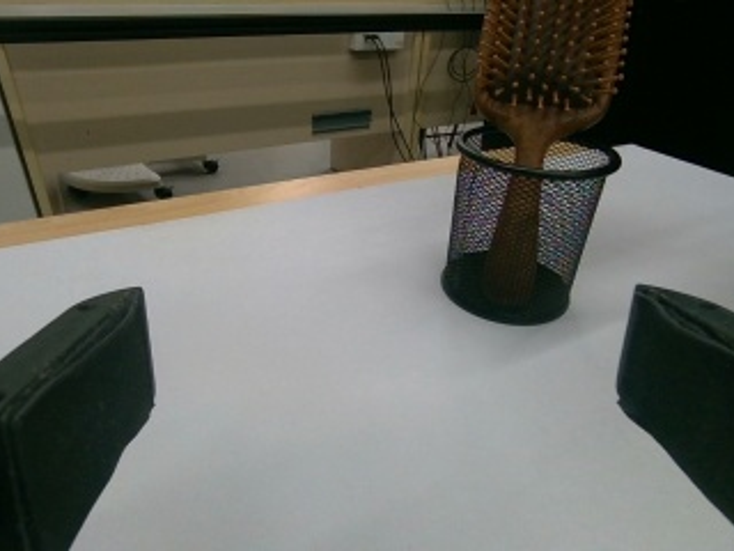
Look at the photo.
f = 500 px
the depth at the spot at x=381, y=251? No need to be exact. 0.38 m.
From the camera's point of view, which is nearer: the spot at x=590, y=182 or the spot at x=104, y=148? The spot at x=590, y=182.
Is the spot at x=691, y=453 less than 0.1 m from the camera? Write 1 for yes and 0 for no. 1
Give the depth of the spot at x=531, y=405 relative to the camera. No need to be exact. 0.25 m.
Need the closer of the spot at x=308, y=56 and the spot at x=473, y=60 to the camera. The spot at x=308, y=56.
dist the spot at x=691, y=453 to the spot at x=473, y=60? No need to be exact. 1.77 m.
